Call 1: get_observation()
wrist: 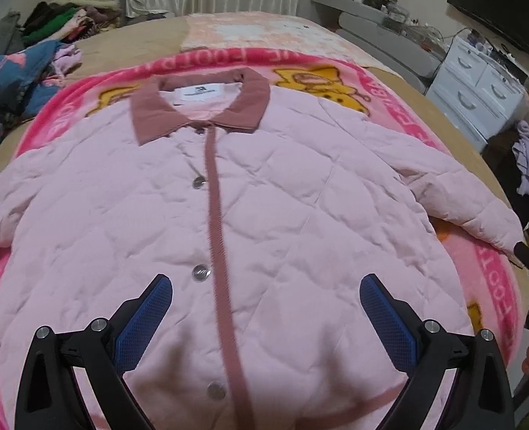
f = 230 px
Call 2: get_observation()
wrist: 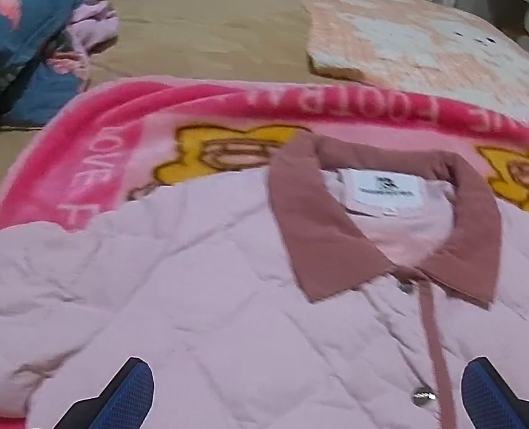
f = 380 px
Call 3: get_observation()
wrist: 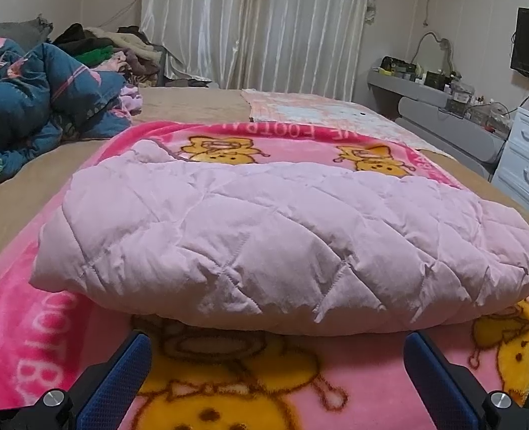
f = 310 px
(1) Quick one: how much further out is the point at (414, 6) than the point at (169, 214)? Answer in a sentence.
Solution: Measured from the camera, the point at (414, 6) sits behind the point at (169, 214) by 2162 millimetres.
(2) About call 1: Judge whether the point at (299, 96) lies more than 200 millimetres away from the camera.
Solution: yes
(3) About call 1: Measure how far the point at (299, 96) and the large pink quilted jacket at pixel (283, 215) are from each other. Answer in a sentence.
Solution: The straight-line distance between the point at (299, 96) and the large pink quilted jacket at pixel (283, 215) is 243 millimetres.
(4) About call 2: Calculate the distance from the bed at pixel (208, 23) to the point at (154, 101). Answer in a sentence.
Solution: From the bed at pixel (208, 23) to the point at (154, 101) it is 476 millimetres.
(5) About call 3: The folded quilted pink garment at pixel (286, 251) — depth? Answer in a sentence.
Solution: Seen from the camera, the folded quilted pink garment at pixel (286, 251) lies at a depth of 233 millimetres.
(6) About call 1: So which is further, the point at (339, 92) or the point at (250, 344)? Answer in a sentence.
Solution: Comparing the point at (250, 344) and the point at (339, 92), the more distant object is the point at (339, 92).
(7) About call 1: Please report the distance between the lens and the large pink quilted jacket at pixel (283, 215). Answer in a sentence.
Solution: The large pink quilted jacket at pixel (283, 215) appears at a camera distance of 221 millimetres.
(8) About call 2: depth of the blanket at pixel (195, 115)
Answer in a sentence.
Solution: The estimated depth of the blanket at pixel (195, 115) from the camera is 472 millimetres.
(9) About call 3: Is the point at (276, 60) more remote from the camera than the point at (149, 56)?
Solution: yes
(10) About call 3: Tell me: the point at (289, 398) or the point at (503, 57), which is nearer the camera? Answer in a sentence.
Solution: Looking at the point at (289, 398) and the point at (503, 57), the camera sits closer to the point at (289, 398).
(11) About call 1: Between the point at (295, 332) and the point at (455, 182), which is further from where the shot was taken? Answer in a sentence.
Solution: Of the point at (455, 182) and the point at (295, 332), the one farther from the camera is the point at (455, 182).
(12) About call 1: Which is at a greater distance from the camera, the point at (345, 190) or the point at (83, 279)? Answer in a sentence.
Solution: Looking at the point at (345, 190) and the point at (83, 279), the one further back is the point at (345, 190).
